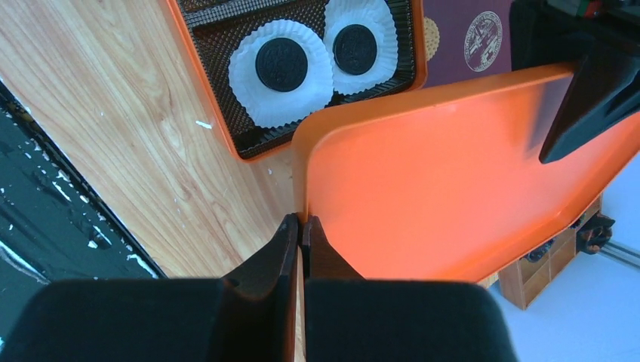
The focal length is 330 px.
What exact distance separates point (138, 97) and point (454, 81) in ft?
1.17

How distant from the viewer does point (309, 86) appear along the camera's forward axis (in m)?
0.30

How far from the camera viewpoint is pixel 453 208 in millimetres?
205

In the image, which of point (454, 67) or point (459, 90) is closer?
point (459, 90)

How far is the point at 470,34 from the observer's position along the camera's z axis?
394mm

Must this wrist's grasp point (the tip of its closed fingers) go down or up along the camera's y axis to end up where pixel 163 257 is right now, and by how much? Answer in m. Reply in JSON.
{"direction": "down", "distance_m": 0.056}

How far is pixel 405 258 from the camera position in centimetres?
21.1

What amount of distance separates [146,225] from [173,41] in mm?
161

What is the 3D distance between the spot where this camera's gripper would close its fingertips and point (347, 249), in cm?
3.8

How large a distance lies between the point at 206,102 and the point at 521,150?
240 mm

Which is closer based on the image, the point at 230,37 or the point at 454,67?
the point at 230,37

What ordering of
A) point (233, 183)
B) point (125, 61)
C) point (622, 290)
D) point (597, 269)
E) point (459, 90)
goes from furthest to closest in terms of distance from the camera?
point (597, 269), point (622, 290), point (233, 183), point (125, 61), point (459, 90)

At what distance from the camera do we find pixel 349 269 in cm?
8.2

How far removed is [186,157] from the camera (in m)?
0.29

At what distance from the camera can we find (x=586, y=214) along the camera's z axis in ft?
2.16

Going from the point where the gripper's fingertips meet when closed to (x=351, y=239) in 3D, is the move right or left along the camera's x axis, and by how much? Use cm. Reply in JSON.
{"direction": "right", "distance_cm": 2.4}

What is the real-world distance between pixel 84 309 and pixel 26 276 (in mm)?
315

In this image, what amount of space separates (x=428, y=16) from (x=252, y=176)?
0.26 m

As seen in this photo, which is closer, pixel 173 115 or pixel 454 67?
pixel 173 115

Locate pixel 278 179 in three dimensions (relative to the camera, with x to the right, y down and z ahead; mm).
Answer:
(-40, 0, 340)

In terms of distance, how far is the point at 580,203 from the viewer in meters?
0.30

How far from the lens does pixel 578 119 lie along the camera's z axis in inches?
6.55

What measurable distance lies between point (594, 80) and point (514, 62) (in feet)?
0.16

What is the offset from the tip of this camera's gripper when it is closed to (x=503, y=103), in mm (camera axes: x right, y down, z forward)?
(101, -58, 15)

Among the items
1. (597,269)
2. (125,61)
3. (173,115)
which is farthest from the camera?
(597,269)

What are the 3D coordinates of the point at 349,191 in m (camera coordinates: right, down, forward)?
(0.015, 0.006, 0.151)

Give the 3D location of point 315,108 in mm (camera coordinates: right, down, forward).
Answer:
(-2, -66, 303)
